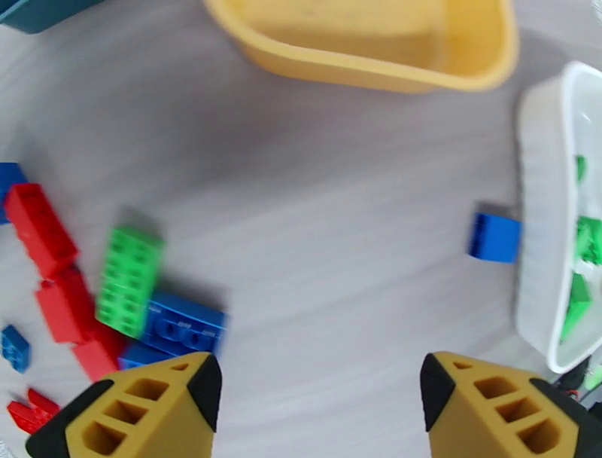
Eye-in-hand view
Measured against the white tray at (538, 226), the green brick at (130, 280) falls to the left in the image.
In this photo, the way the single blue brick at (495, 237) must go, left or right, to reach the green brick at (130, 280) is left.
